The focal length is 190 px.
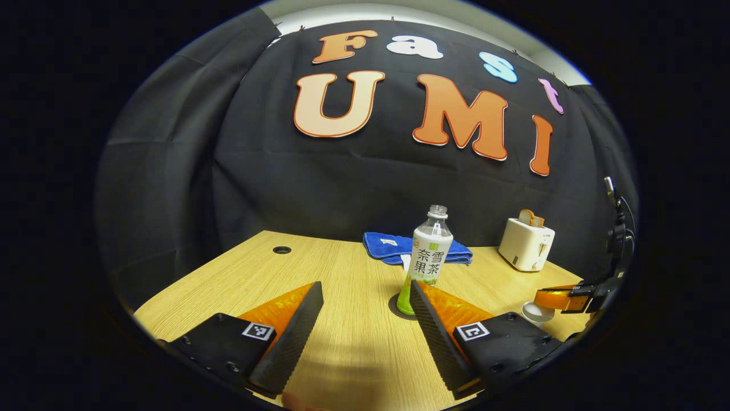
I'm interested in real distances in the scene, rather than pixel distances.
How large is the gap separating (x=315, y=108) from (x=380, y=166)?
0.317 meters

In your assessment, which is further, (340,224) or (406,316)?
(340,224)

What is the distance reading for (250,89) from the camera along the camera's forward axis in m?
0.463

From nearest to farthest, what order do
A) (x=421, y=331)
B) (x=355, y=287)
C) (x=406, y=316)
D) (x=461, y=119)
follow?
(x=421, y=331) → (x=406, y=316) → (x=355, y=287) → (x=461, y=119)

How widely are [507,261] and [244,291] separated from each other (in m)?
0.766

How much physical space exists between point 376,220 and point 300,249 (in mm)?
263

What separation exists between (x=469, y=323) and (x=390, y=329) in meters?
0.204

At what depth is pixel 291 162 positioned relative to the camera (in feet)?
1.802

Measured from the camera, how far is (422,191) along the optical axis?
56.3 cm

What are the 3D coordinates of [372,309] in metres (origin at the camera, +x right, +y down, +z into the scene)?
(0.014, 0.199, 0.276)

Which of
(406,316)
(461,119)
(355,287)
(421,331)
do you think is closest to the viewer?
(421,331)

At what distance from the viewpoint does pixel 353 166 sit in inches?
21.78

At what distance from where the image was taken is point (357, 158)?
1.793 feet

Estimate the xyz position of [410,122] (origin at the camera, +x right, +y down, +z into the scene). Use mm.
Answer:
(146, -311, 500)

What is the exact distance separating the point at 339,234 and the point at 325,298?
0.333 metres

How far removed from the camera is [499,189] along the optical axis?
53.0 cm

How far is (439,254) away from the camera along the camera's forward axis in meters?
0.233

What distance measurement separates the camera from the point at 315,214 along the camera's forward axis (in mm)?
597

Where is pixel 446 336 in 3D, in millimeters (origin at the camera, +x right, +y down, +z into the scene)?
(43, 75, 66)

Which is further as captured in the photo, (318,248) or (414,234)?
(318,248)

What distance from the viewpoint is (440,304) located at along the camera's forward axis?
0.332ft

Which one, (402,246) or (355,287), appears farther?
(402,246)

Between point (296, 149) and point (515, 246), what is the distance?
82.1 centimetres
